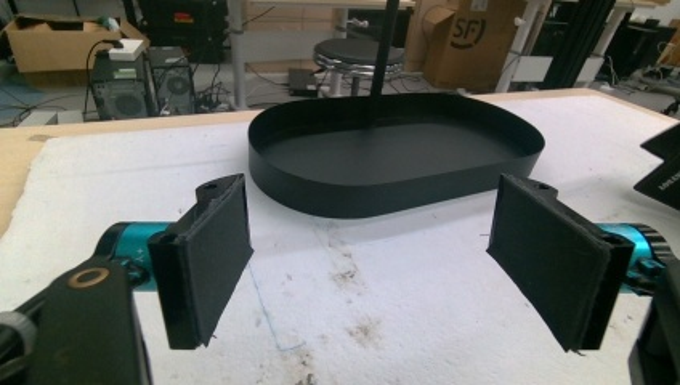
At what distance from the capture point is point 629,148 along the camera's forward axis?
0.435 metres

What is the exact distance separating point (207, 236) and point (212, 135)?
0.289 m

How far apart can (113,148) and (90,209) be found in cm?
8.7

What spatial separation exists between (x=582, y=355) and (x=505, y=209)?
14.4 centimetres

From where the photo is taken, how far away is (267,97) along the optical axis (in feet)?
7.097

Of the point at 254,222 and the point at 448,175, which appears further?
the point at 448,175

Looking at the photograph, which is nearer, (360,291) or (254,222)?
(360,291)

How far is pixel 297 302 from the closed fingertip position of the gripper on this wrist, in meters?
0.105

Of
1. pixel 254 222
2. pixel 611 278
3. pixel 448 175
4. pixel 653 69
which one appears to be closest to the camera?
pixel 611 278

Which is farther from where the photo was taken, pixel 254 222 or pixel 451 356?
pixel 254 222

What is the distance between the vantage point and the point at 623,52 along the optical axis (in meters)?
3.133

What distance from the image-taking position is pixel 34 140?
0.327 m

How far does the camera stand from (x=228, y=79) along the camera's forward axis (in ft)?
7.131

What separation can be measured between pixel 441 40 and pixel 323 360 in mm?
2662

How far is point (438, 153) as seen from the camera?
0.359 metres

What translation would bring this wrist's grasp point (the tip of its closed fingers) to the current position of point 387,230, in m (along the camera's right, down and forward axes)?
(0.025, 0.020, 0.142)

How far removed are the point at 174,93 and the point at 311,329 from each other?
5.142 feet

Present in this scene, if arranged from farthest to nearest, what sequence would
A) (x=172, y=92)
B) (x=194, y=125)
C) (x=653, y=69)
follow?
(x=653, y=69), (x=172, y=92), (x=194, y=125)

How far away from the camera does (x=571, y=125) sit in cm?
48.1

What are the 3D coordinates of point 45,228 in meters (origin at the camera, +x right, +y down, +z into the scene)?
(-0.189, 0.023, 0.221)

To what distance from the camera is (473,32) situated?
7.704 ft

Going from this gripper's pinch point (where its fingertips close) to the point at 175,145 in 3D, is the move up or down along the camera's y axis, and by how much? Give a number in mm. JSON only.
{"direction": "up", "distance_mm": 52}

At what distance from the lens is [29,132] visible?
13.37 inches

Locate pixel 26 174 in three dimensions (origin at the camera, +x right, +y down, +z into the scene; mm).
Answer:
(-249, -15, 274)

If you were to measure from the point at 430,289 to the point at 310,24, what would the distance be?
1998mm

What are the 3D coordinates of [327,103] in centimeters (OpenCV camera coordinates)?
(-1.3, -9.3, 36.3)

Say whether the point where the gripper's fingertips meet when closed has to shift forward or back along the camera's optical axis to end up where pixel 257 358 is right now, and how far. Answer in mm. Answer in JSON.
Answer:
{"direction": "forward", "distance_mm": 54}
